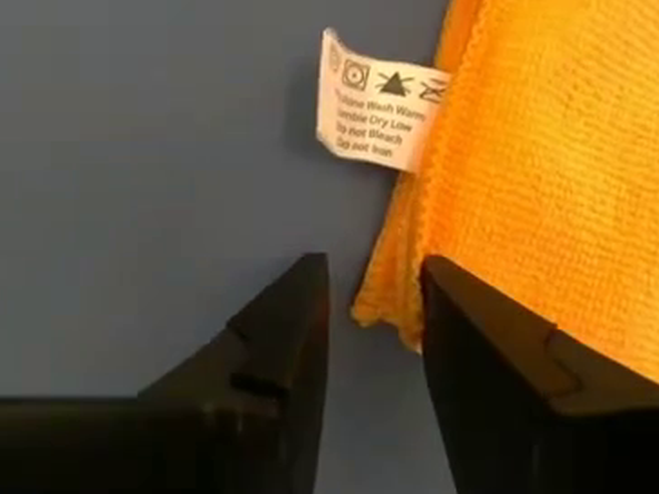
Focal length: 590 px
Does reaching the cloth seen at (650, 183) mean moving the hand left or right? right
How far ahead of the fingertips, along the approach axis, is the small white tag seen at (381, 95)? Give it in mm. 21 mm
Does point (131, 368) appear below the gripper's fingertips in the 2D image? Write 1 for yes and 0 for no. 1
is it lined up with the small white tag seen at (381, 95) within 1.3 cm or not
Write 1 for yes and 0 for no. 0
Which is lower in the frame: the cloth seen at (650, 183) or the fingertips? the fingertips
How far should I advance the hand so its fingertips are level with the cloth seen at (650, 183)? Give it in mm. 19 mm
